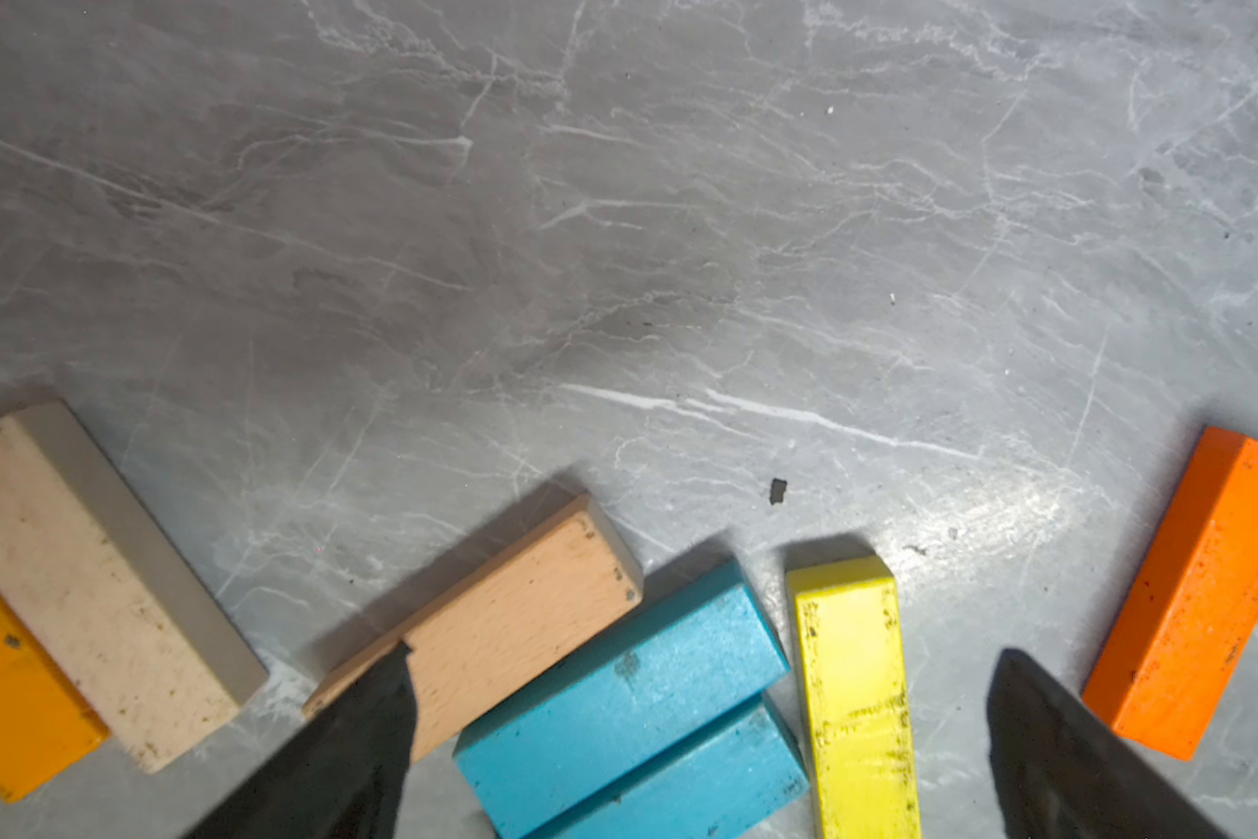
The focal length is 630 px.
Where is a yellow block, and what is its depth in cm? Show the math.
Pixel: (848, 604)
Edge pixels: (811, 736), (911, 723)
Span in the image = sqrt((911 - 811)^2 + (736 - 723)^2) = 101 px
Real span: about 2.9 cm
Depth = focal length * real span / span in the image = 630 * 2.9 / 101 = 18.1 cm
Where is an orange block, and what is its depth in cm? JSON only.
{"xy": [1246, 494], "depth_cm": 18.0}
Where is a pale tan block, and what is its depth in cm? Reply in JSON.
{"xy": [32, 498], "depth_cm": 15.3}
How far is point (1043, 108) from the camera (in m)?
0.18
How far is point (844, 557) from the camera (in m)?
0.19
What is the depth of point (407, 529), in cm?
17.5
